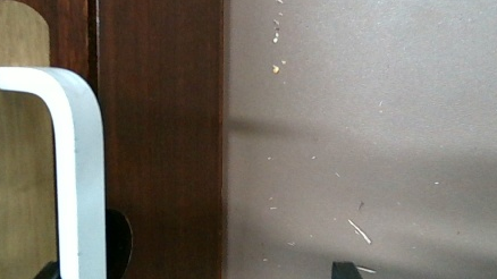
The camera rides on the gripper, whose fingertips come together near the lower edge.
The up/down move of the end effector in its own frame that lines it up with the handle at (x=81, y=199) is 4.0 centimeters up.
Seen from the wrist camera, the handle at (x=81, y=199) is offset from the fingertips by 3.4 centimeters left.
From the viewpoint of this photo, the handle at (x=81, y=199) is 12.9 centimeters away.
